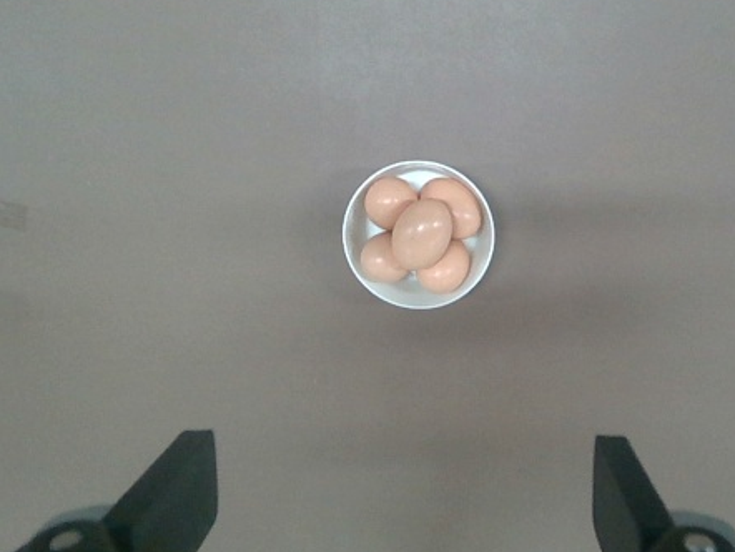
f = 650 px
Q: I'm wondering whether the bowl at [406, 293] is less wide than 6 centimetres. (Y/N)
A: N
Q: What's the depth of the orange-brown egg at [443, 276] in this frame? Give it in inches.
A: 20.0 inches
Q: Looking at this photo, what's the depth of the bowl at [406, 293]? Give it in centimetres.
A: 52.2 centimetres
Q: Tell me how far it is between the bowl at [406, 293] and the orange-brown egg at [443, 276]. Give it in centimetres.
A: 3.6 centimetres
